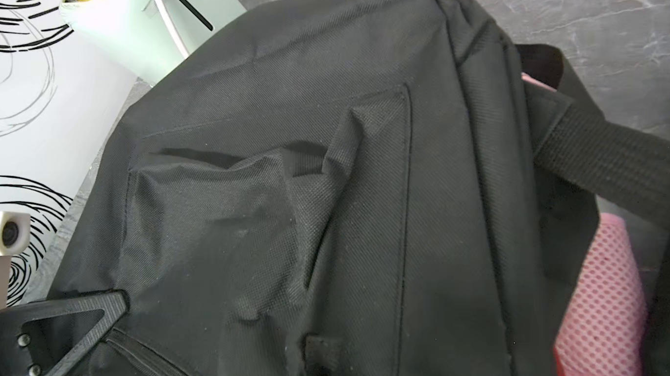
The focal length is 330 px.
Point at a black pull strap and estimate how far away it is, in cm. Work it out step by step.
Position in the image: (644, 173)
Edges: (592, 192), (621, 125)
Span in pixels = sqrt((621 - 592)^2 + (192 - 125)^2) = 73 px
Actual span ≈ 2.7 cm
Distance from the camera = focal length * actual span / span in pixels = 330 * 2.7 / 73 = 12.2 cm
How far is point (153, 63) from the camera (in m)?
0.389
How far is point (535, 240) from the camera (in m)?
0.122
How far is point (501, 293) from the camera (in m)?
0.120
